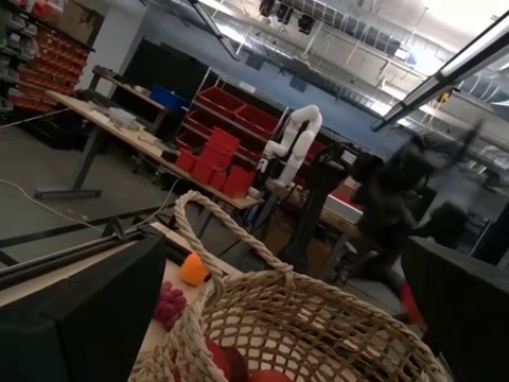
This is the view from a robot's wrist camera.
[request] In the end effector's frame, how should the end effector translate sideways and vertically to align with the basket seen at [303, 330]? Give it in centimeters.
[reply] Right 5.0 centimeters, then down 27.0 centimeters.
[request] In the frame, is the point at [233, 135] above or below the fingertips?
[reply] Above.
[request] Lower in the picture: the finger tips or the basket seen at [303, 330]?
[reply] The basket seen at [303, 330].
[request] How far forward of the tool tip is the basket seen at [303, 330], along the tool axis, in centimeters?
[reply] About 27.2 centimeters.
